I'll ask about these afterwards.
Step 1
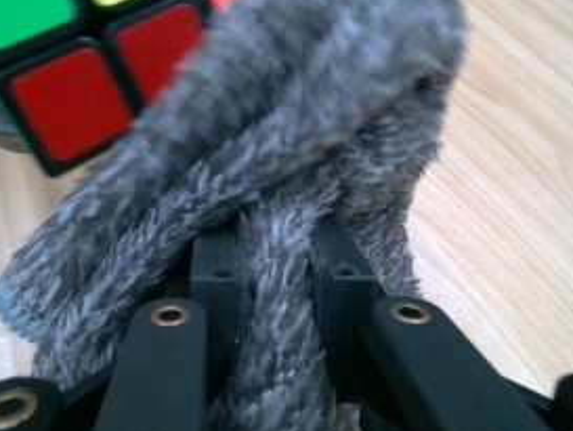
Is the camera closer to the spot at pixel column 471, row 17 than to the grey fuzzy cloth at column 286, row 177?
No.
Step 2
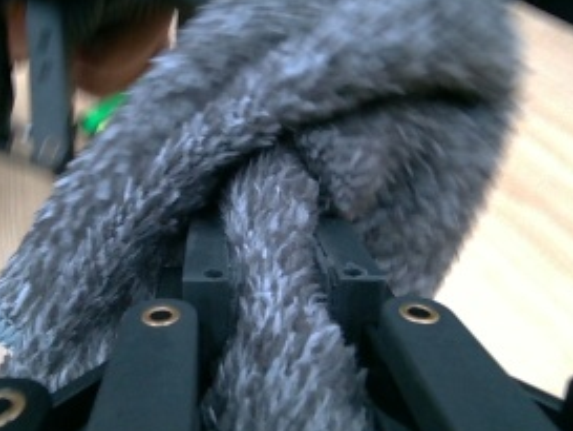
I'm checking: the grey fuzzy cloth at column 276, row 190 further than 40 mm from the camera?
Yes.
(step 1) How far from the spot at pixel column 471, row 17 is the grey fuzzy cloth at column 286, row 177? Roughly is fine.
Approximately 287 mm.
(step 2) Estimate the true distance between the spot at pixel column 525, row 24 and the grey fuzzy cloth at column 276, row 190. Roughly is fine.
It's about 517 mm.
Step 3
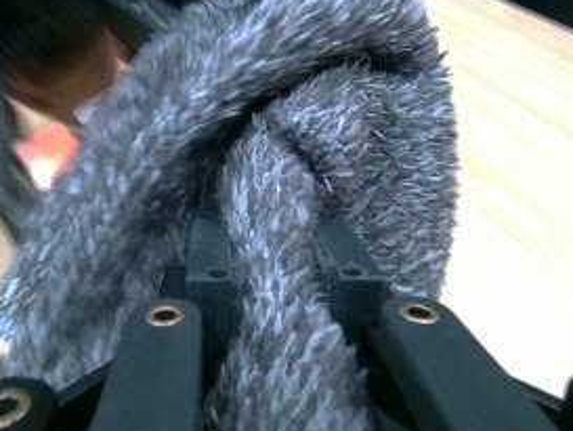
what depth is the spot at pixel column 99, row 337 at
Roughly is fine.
Roughly 80 mm from the viewpoint.
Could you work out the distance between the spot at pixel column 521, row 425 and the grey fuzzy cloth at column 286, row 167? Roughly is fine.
It comes to 54 mm.
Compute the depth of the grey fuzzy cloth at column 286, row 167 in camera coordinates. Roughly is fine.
88 mm from the camera.
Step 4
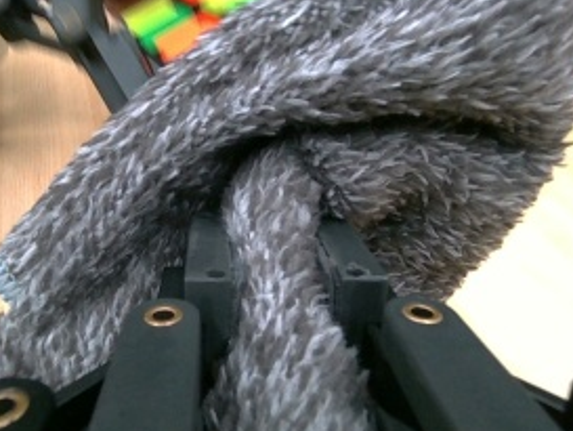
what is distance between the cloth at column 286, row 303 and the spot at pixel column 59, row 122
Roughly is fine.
They're about 272 mm apart.
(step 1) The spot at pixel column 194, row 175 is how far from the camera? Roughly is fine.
87 mm.
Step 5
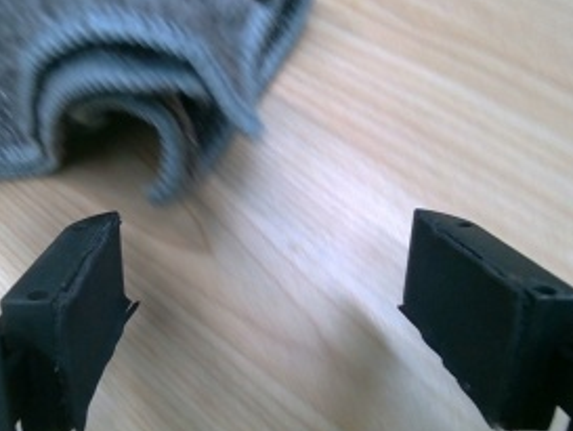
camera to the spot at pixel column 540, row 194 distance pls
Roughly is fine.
It's roughly 151 mm from the lens.
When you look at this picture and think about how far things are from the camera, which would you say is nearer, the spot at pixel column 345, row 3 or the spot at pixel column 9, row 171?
I'd say the spot at pixel column 9, row 171.
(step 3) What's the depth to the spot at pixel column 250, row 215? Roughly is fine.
Its depth is about 84 mm.
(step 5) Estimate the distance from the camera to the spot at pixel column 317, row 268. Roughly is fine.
About 127 mm.
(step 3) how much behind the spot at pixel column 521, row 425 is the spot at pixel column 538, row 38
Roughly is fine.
408 mm, approximately.
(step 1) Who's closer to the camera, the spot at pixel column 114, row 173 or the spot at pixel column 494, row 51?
Should be the spot at pixel column 114, row 173.
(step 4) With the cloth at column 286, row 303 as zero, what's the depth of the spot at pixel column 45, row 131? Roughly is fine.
The spot at pixel column 45, row 131 is 206 mm farther back.
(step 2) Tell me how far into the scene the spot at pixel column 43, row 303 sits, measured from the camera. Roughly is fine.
Roughly 73 mm from the viewpoint.
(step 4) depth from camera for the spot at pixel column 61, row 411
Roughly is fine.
59 mm, roughly.
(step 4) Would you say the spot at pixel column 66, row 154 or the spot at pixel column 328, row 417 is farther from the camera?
That would be the spot at pixel column 66, row 154.
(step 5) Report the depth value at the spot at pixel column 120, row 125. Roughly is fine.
Around 137 mm.
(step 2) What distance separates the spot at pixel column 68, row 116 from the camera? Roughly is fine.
Approximately 121 mm.
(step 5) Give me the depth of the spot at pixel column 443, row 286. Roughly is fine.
The depth is 87 mm.
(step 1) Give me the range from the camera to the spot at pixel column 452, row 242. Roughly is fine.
Close to 213 mm.
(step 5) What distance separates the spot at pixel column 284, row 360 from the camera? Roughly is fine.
113 mm from the camera.
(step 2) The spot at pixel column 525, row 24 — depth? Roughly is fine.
Its depth is about 498 mm.
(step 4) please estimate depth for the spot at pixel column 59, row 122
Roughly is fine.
About 286 mm from the camera.
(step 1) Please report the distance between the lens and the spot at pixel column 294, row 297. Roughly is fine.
Roughly 83 mm.
